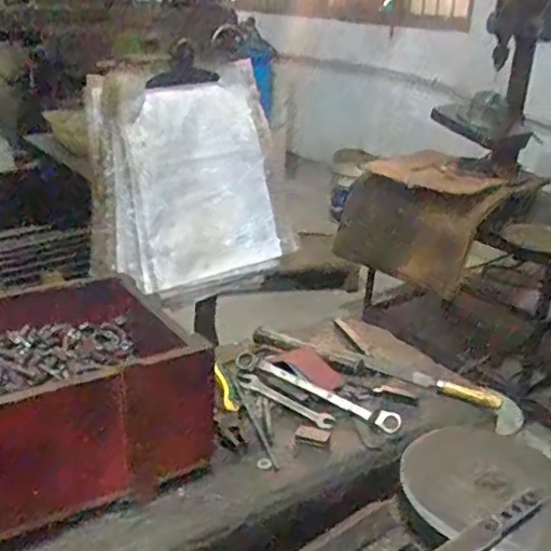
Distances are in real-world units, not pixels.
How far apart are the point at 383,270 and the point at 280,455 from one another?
1.446 feet

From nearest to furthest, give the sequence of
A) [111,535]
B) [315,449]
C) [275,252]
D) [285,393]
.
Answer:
[111,535]
[315,449]
[285,393]
[275,252]

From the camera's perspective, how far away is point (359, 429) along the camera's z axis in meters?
0.819

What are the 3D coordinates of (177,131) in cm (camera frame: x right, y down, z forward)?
(-14.6, -21.5, 96.5)

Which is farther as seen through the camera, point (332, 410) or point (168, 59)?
point (168, 59)

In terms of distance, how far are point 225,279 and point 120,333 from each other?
0.207m

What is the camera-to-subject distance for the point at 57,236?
0.936 m

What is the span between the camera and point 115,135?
0.903m

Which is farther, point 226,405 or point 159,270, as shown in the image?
point 159,270

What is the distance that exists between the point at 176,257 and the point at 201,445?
1.005 feet

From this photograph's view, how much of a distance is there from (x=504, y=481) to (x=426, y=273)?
42.1 cm

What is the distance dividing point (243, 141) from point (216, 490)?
0.548 meters

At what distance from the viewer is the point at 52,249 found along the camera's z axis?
36.56 inches

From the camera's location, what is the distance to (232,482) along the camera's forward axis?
0.730 metres

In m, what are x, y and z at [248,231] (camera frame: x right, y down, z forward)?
(-0.042, -0.069, 1.004)

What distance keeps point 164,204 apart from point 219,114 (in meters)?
0.172

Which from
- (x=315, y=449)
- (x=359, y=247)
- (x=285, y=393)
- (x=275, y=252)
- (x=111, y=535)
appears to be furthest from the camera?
(x=359, y=247)

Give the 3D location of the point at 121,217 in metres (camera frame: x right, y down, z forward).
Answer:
(-0.215, -0.081, 0.902)

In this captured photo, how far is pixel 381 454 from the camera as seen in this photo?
79.2cm

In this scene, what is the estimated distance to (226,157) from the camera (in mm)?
1014

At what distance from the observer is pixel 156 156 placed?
94.2cm

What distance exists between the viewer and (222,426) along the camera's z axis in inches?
31.04
